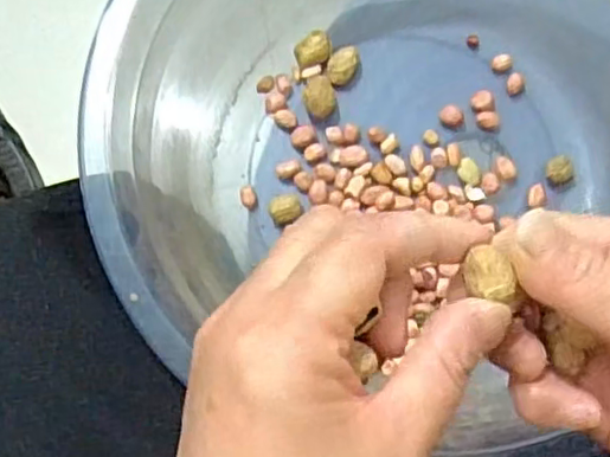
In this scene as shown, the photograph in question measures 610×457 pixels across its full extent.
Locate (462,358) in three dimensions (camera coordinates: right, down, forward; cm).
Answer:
(4.1, 3.4, 19.3)

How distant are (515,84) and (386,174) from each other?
0.317 feet

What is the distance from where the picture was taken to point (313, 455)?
0.172m

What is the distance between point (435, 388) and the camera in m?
0.189

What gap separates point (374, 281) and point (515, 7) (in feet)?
1.023

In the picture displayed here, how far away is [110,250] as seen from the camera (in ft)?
1.065

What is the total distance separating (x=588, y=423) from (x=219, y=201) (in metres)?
0.273

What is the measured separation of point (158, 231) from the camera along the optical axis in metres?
0.358

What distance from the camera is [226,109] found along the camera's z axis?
449mm

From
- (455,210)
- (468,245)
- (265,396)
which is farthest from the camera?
(455,210)

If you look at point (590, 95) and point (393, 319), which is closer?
point (393, 319)

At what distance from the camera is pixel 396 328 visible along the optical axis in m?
0.202

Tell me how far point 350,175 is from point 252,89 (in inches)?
3.17

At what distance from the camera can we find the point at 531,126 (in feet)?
1.484

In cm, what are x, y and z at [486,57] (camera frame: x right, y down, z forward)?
(11.1, -10.5, 45.7)

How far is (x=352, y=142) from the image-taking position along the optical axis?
443 millimetres

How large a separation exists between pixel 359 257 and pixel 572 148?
0.300m

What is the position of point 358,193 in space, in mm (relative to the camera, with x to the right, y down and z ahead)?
(31, -20, 433)

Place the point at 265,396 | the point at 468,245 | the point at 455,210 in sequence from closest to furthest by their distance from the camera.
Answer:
the point at 265,396 → the point at 468,245 → the point at 455,210

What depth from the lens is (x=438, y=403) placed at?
18.9 cm

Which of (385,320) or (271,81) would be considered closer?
(385,320)

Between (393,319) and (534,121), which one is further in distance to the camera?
(534,121)
